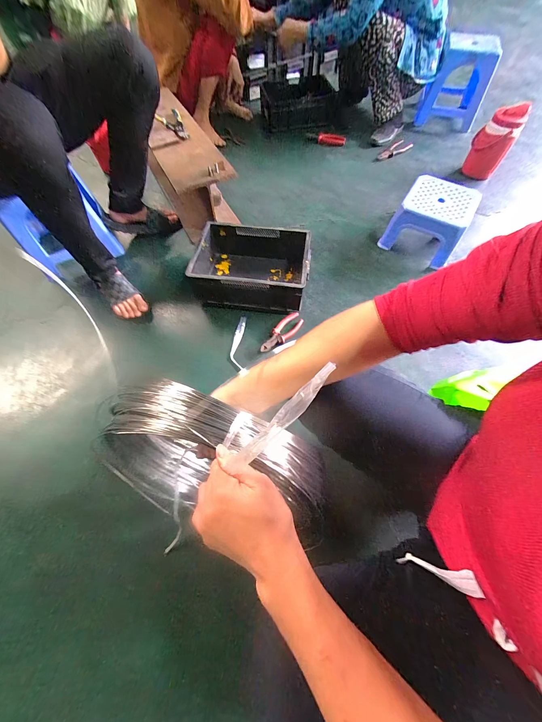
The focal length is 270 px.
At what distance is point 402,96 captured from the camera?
118.7 centimetres

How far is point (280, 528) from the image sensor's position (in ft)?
0.726

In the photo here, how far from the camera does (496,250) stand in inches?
7.84

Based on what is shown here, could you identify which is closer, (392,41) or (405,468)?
(405,468)

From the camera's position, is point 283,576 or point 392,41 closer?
point 283,576

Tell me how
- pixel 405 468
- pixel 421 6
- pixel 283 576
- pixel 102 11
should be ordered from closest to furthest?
1. pixel 283 576
2. pixel 405 468
3. pixel 421 6
4. pixel 102 11

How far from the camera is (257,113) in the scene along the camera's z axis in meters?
1.396

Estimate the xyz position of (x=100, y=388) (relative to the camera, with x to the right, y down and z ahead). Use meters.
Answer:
(-0.469, 0.076, 0.731)

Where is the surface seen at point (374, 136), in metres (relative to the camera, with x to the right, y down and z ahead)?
(0.473, -1.031, 1.218)

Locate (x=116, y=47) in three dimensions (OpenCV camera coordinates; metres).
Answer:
(-0.414, -0.842, 0.714)

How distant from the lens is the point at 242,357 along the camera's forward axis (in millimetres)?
768

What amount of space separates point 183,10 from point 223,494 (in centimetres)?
188.3

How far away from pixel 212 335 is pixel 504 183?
1456 millimetres

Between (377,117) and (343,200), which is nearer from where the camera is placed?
(343,200)

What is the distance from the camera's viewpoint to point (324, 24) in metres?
0.971

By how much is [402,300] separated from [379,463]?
26.7 centimetres

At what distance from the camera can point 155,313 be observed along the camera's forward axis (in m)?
0.854

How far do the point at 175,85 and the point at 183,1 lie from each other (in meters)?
0.260

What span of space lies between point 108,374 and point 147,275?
1.438 feet

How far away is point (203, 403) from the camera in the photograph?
1.051ft

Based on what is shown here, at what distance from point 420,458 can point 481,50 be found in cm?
180.6

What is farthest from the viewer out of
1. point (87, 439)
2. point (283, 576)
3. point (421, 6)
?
point (421, 6)

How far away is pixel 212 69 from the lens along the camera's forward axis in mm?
1337
